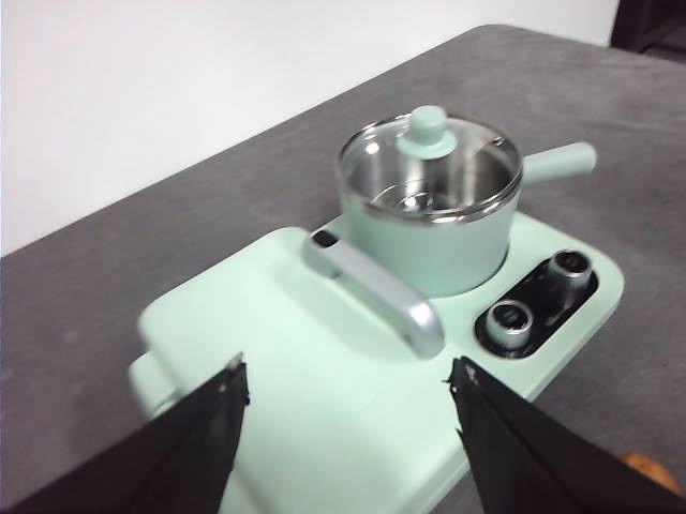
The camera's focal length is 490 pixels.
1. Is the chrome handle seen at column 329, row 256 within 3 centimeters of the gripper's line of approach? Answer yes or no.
no
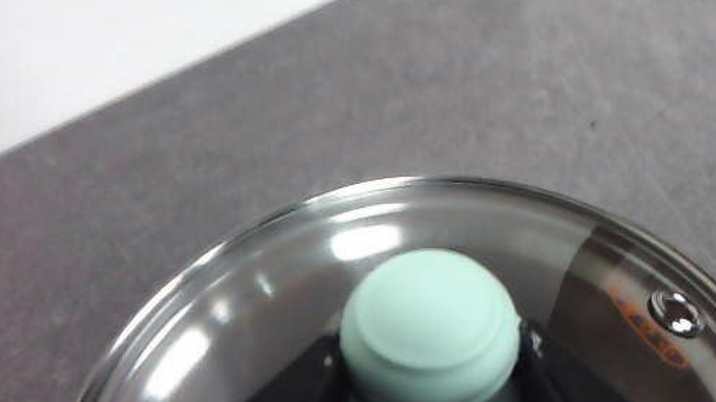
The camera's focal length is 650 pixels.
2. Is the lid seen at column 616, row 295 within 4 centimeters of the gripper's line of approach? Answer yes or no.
no
